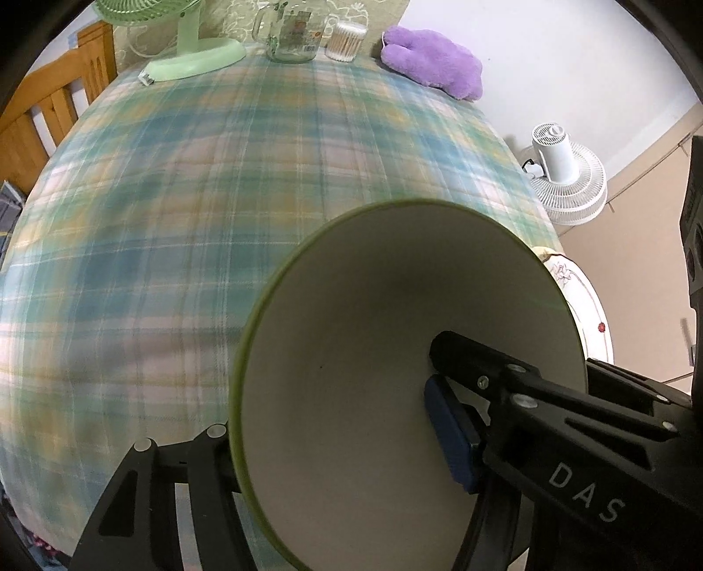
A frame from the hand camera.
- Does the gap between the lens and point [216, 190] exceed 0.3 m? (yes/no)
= no
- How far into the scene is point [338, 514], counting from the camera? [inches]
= 3.0
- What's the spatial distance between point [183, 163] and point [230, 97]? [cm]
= 12.6
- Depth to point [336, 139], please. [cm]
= 23.3
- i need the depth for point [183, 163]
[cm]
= 17.4
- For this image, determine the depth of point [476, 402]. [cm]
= 11.5
